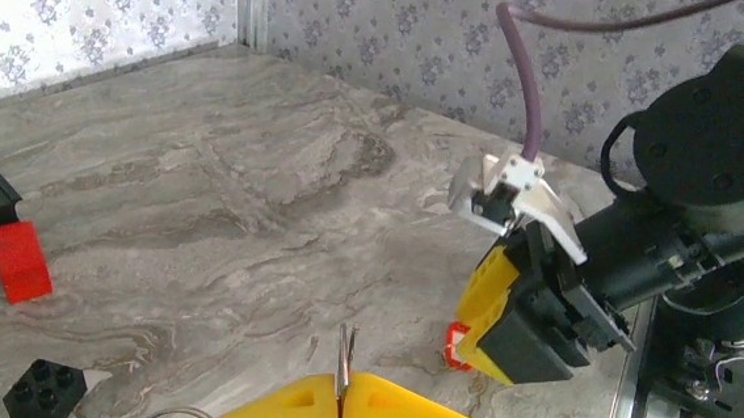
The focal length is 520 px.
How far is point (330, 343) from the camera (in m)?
0.38
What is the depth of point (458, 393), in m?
0.36
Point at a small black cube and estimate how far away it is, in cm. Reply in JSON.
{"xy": [42, 399], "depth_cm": 29.2}
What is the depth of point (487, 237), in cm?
51.1
